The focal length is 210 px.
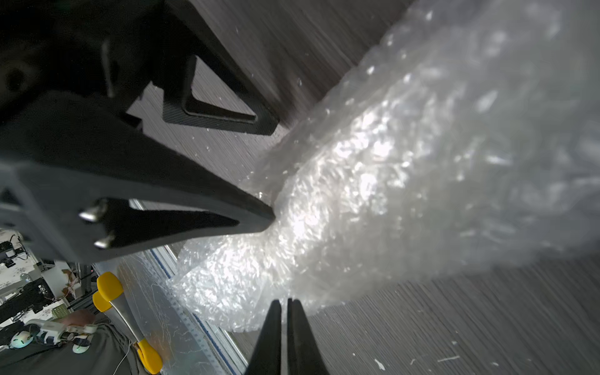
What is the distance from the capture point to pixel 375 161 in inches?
2.67

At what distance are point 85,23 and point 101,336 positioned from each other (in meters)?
1.051

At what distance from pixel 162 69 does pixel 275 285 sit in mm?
122

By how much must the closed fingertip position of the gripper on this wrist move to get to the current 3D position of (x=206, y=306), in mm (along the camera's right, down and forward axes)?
(-58, 24, 48)

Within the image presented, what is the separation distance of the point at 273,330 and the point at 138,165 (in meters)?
0.066

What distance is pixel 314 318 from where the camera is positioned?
0.688ft

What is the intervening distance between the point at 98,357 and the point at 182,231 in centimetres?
103.6

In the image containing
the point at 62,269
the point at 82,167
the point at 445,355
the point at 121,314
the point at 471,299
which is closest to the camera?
the point at 82,167

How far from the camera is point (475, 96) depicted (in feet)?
0.163

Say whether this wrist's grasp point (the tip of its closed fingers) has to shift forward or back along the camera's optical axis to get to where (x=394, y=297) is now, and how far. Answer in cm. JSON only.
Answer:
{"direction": "forward", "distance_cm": 5.9}

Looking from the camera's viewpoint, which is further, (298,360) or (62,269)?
(62,269)

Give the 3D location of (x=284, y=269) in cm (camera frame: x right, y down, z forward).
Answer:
(-0.3, 3.7, 10.3)

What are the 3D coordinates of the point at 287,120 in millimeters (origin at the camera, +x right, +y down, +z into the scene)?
(-3, -46, 153)

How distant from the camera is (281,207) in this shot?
3.89 inches

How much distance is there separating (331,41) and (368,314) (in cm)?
18.6

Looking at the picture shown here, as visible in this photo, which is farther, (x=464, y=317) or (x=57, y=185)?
(x=464, y=317)

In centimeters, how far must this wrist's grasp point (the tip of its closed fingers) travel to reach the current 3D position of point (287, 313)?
1.0

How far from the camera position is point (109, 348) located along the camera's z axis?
751 millimetres

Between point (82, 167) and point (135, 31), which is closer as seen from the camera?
point (82, 167)

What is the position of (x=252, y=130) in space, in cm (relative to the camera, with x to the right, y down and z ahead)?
(-2.7, -3.8, 14.6)

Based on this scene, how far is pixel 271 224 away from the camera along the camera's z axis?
0.335 feet

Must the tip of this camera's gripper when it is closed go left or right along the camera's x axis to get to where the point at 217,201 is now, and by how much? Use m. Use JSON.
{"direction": "left", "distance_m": 0.027}

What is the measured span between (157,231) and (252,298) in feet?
0.205

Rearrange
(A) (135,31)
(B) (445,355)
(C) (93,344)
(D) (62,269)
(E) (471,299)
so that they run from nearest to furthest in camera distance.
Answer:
(A) (135,31)
(E) (471,299)
(B) (445,355)
(C) (93,344)
(D) (62,269)

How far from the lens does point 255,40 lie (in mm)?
145

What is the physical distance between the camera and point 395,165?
6.3 centimetres

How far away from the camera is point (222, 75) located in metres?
0.119
